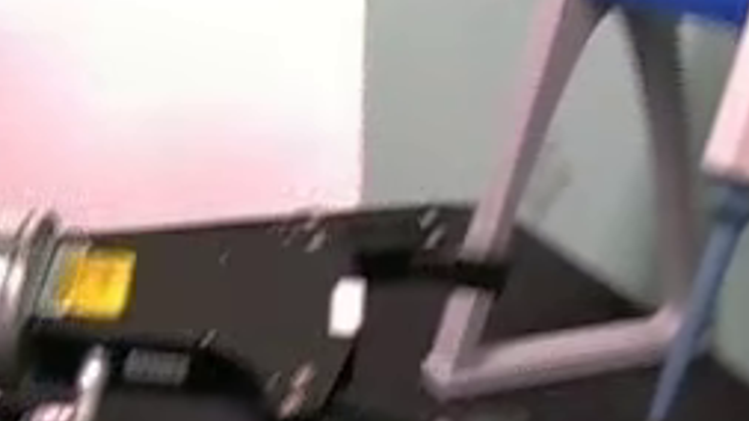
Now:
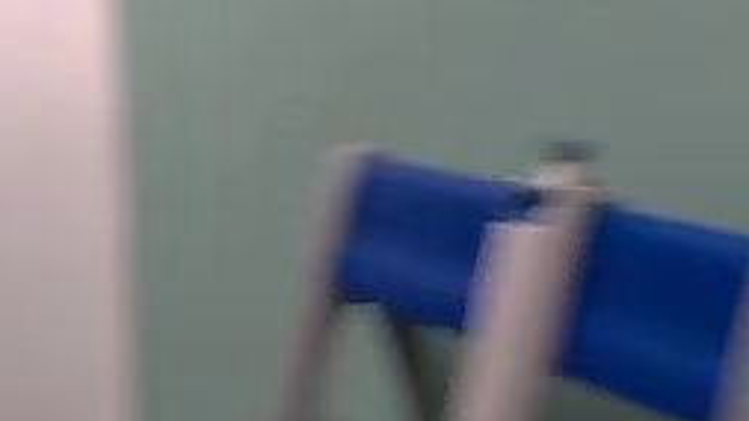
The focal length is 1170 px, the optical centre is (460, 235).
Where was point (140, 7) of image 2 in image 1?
out of view
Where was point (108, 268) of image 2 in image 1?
[345, 24]
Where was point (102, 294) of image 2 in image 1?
[338, 51]
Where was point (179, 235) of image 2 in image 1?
out of view
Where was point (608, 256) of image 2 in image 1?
out of view
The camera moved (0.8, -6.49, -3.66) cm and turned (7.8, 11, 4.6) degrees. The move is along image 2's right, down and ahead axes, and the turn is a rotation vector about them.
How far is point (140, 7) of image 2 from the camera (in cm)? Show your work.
Same point in image 1: out of view, so can't triangulate
Depth by eye ≈ 102.7 cm
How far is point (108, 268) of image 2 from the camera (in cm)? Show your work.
Same point in image 1: (345, 24)
Lens distortion: small
Without the rotation = (345, 24) rotated by (-7.8, -11, -4.6) degrees = (104, 200)
Parallax in y = 200 - 268 = -68 px
Pixels from centre = 200 - 235 = -35 px
Depth = (focal length * move down - pixels from centre * move ahead) / parallax = (1170 * (-6.49) - (-35) * (-3.66)) / (-68) = (-7593.3 - 128.1) / (-68) = -7721.4 / (-68) = 113.5 cm
